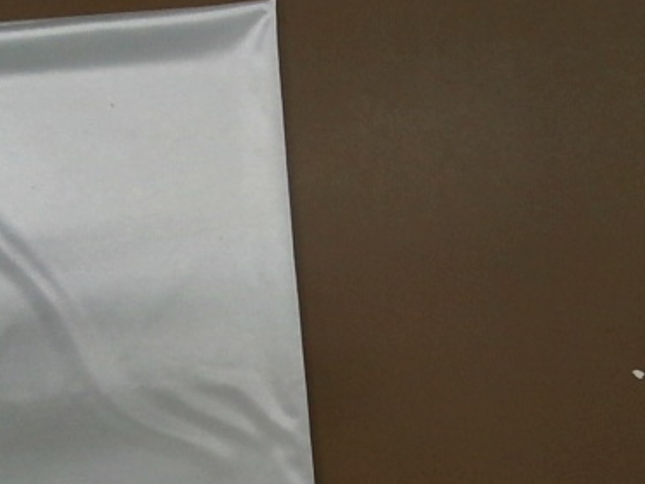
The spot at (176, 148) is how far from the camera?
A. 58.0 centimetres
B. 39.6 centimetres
A
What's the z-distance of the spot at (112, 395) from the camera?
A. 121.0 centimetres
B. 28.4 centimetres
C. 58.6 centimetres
C
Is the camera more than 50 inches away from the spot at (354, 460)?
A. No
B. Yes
A
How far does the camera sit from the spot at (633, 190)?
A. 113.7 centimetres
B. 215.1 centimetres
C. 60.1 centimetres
C
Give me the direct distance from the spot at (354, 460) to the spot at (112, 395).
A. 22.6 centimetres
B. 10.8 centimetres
A
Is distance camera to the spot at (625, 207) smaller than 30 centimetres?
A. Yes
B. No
B
